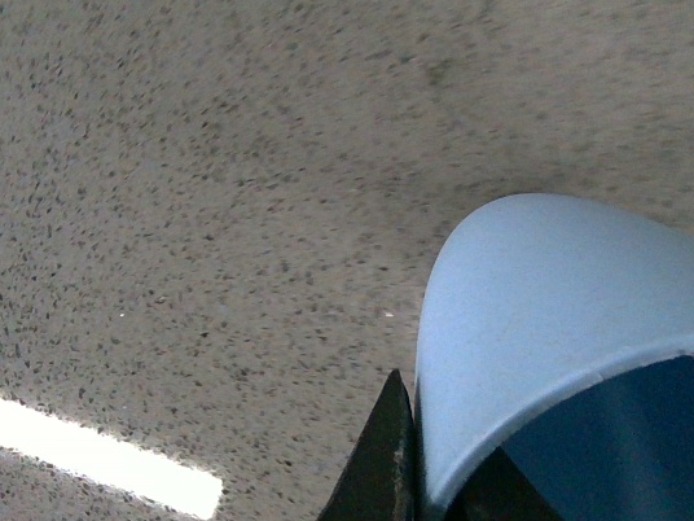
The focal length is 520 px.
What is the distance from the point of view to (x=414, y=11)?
0.195 metres

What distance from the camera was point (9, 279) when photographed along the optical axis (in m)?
0.206

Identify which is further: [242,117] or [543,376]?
[242,117]

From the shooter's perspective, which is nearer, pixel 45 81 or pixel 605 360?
pixel 605 360

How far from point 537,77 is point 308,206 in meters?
0.098

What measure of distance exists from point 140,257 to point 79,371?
5.1 centimetres

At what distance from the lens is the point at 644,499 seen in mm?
115

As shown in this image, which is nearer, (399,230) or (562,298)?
(562,298)

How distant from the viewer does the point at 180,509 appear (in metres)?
0.199

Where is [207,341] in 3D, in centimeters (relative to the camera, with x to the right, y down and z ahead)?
(-5.3, 3.1, 19.8)

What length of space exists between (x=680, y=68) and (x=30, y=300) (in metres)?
0.262

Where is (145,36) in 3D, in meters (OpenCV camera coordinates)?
(-0.077, -0.086, 0.204)

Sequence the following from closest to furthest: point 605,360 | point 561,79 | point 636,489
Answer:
point 605,360 < point 636,489 < point 561,79

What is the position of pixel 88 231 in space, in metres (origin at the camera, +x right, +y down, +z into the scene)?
(-0.100, -0.011, 0.203)

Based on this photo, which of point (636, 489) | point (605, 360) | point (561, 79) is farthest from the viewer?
point (561, 79)

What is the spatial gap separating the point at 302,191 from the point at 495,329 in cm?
13.0

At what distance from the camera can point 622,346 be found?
0.059m

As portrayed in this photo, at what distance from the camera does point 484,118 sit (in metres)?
0.192

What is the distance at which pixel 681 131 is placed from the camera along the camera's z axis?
0.187 m

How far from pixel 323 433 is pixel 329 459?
0.40 inches

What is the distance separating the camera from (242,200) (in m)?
0.198

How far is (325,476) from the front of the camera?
194 mm
